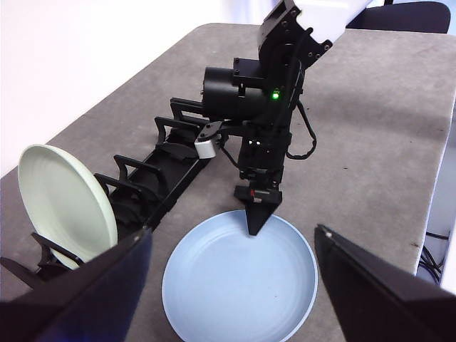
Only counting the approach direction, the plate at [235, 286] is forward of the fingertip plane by 23.4 cm.
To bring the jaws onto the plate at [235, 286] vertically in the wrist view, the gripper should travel 22.2 cm down.
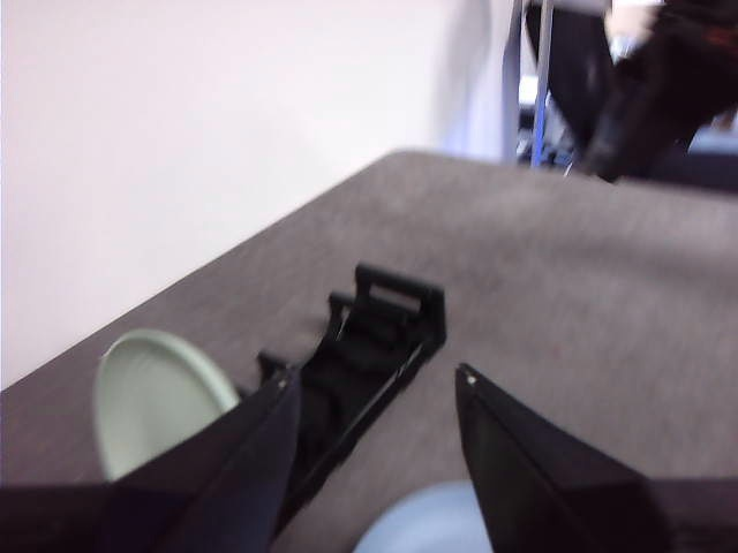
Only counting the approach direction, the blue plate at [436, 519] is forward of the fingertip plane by 21.9 cm.
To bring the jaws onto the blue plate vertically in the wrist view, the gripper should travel 26.4 cm down.
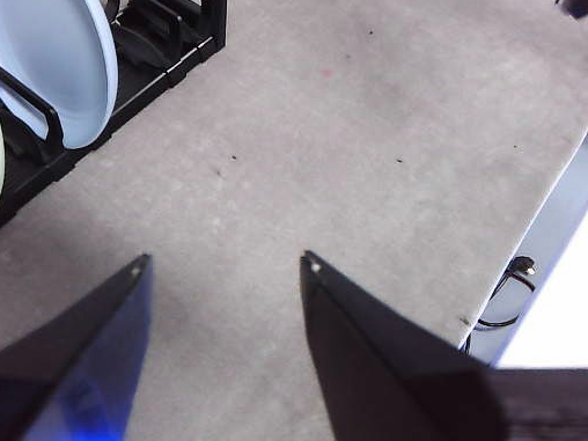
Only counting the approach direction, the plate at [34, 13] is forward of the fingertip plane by 37.6 cm.
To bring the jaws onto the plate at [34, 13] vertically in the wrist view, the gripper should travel 3.3 cm up.
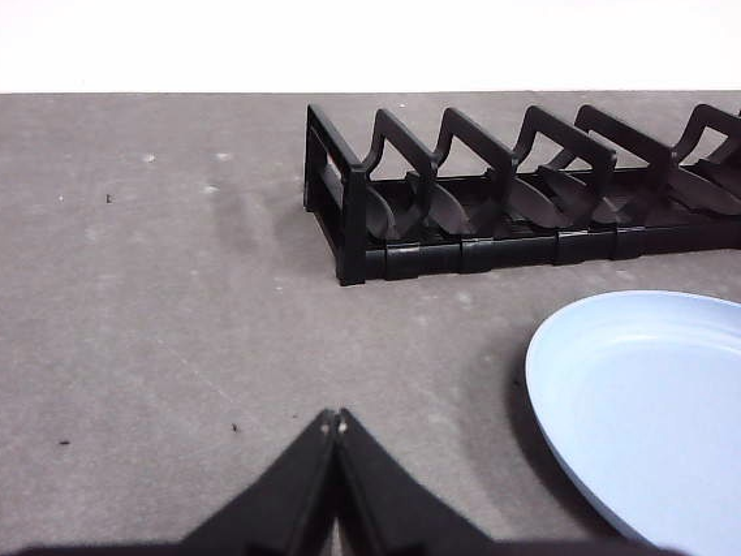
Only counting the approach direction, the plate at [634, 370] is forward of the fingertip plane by 17.0 cm.
